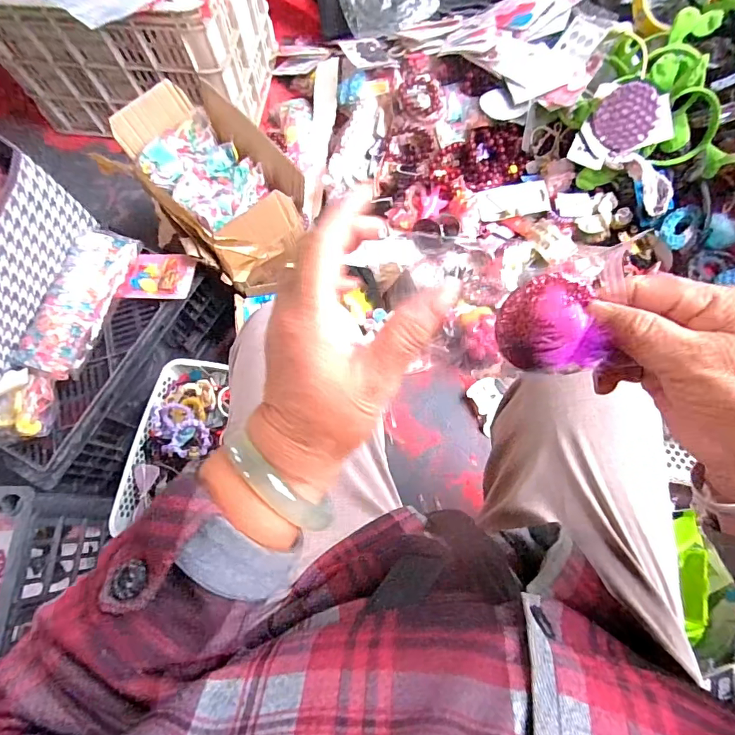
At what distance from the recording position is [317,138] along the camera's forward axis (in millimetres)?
967

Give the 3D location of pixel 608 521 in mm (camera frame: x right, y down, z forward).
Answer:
(193, 123, 360)

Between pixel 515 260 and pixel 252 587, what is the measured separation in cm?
77.3

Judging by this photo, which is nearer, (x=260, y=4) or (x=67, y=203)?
(x=67, y=203)

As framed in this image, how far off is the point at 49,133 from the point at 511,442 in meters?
1.35

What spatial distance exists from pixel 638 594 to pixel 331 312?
0.33 meters

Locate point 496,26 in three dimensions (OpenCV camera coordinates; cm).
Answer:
(27.0, -71.6, 94.1)

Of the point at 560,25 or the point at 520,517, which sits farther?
the point at 560,25

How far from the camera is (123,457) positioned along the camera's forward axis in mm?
744

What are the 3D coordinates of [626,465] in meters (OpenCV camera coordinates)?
(0.216, 0.082, 0.374)

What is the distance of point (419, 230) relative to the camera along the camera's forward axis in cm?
89.5

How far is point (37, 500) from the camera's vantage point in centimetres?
55.1

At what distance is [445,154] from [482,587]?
2.769 feet

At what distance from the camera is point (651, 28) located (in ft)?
2.75

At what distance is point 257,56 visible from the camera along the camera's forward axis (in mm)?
1031

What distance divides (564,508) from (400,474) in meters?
0.43

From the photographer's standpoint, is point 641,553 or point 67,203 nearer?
point 641,553

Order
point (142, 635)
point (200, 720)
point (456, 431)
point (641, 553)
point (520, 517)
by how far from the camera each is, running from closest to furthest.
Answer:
point (200, 720) → point (142, 635) → point (641, 553) → point (520, 517) → point (456, 431)

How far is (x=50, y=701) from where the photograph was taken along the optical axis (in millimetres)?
208

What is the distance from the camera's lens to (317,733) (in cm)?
17.3

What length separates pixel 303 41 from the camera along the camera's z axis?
1.13 meters

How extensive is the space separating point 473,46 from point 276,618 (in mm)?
1055

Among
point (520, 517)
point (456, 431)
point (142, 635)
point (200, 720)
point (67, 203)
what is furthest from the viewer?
point (456, 431)
